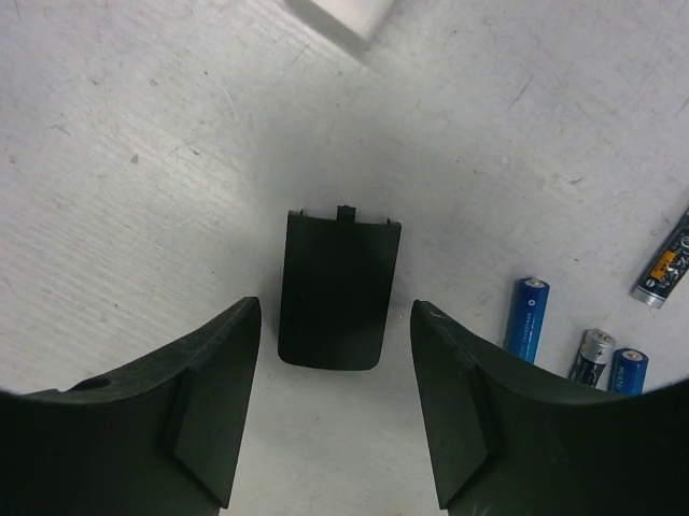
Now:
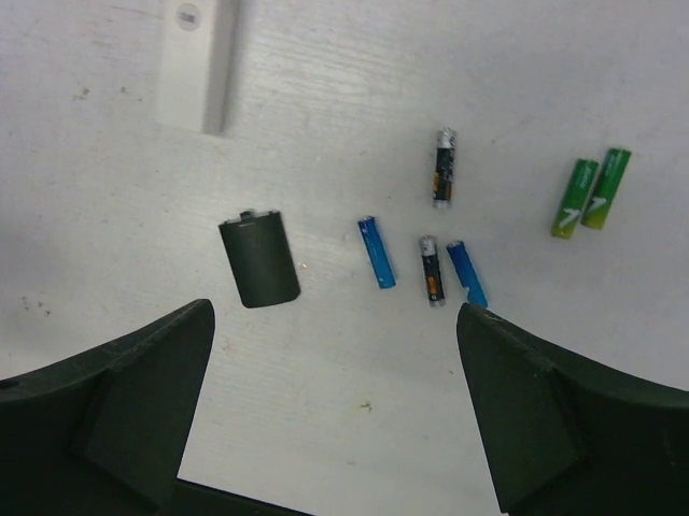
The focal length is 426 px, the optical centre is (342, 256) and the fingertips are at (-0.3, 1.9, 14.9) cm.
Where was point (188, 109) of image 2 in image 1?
out of view
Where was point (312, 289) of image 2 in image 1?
[398, 354]
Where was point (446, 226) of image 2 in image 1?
[632, 327]
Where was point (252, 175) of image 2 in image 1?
[382, 148]
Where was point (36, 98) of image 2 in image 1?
out of view
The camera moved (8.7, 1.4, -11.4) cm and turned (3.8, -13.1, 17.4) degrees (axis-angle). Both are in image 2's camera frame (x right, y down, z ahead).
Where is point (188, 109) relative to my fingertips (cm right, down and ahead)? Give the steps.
Match in image 1: out of view, so can't triangulate
Depth ~ 21.8 cm
Right of the camera = (x - centre x) * depth / focal length = (188 - 342) * 21.8 / 426 = -7.9 cm
Down from the camera = (y - centre y) * depth / focal length = (109 - 256) * 21.8 / 426 = -7.5 cm
From the fingertips = (right, down, depth) - fingertips = (-7.9, -7.5, 21.8) - (-0.3, 1.9, 14.9) = (-7.6, -9.4, 6.9) cm
Would the fingertips close on that exact spot? no
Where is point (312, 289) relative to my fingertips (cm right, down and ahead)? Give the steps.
Match in image 1: (398, 354)
Lens distortion: small
With the camera's turn undone = (398, 354) rotated by (-3.8, 13.1, -17.4) degrees = (537, 353)
Shift in x = 537 - 312 = 225 px
Pixels from centre = 537 - 342 = 195 px
Depth = (focal length * move right - pixels from centre * move ahead) / shift = (426 * 8.7 - 195 * (-11.4)) / 225 = (3706.2 - (-2223)) / 225 = 5929.2 / 225 = 26.4 cm
Right of the camera = (x - centre x) * depth / focal length = (312 - 342) * 26.4 / 426 = -1.9 cm
Down from the camera = (y - centre y) * depth / focal length = (289 - 256) * 26.4 / 426 = 2.0 cm
From the fingertips = (right, down, depth) - fingertips = (-1.9, 2.0, 26.4) - (-0.3, 1.9, 14.9) = (-1.6, 0.1, 11.5) cm
Would the fingertips close on that exact spot? no
